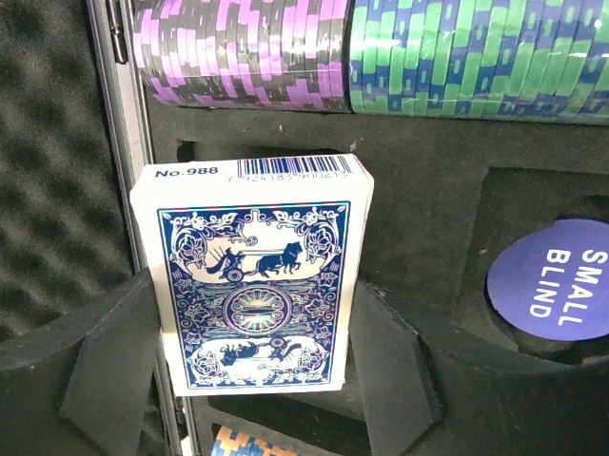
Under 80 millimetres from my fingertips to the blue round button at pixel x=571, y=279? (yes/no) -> no
